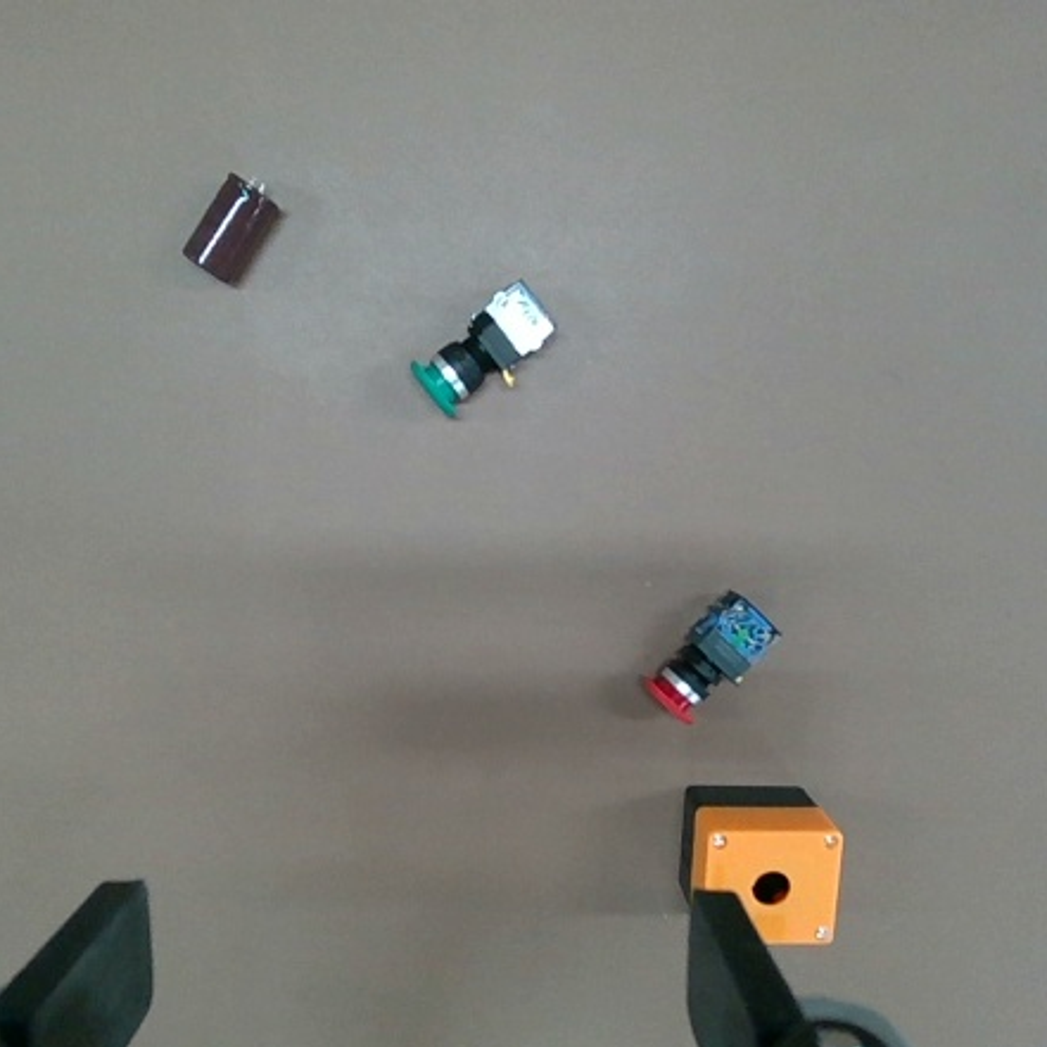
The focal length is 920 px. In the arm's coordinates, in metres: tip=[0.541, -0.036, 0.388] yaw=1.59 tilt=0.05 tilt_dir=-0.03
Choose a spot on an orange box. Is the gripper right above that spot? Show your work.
Orange box: at (768, 867)
Spot straight below the gripper: (464, 568)
Offset right in the picture: about 0.171 m
Offset up in the picture: about -0.167 m
Picture right, in the arm's axes = (cos(yaw), sin(yaw)) = (cos(1.59), sin(1.59)) = (-0.019, 1.000)
Picture up, in the arm's axes = (-sin(yaw), cos(yaw)) = (-1.000, -0.019)
Move = offset right * picture right + offset up * picture up = 0.171 * (-0.019, 1.000) + (-0.167) * (-1.000, -0.019) = (0.164, 0.174) m
New position = tip + move = (0.541, -0.036) + (0.164, 0.174) = (0.705, 0.138) m
Distance to move = sqrt(0.164^2 + 0.174^2) = 0.239 m
Lined up (within 0.02 m)? 0.239 >= 0.02, so no
